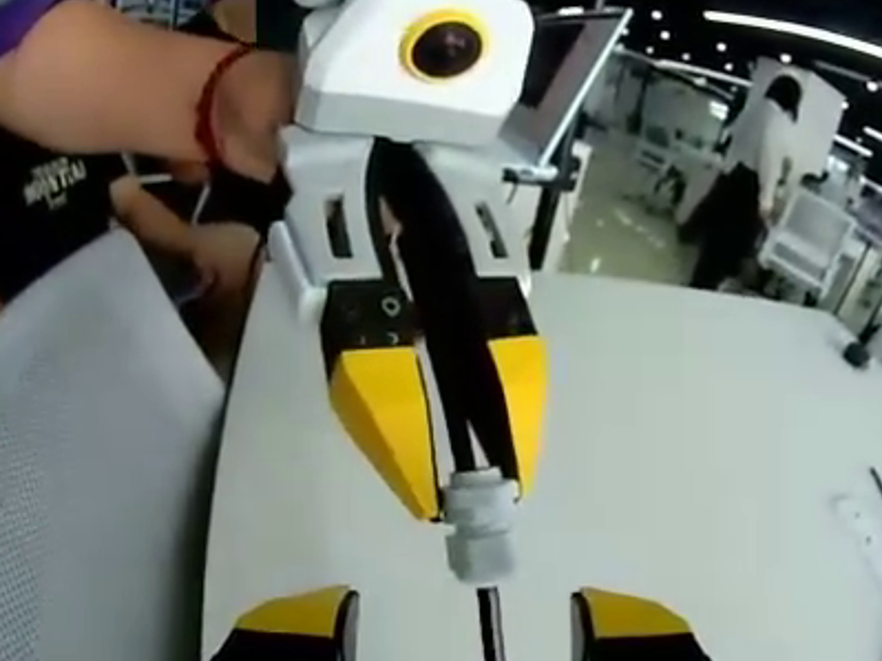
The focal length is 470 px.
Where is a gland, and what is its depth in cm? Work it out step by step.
Location: (476, 531)
Opposite edges: (447, 526), (513, 526)
Span in the image = 513 − 447 = 66 px
Real span ≈ 1.8 cm
Depth = focal length × real span ÷ span in the image = 470 × 1.8 ÷ 66 = 12.8 cm
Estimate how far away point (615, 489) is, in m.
0.356
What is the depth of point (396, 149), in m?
0.167
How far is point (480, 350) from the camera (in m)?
0.143
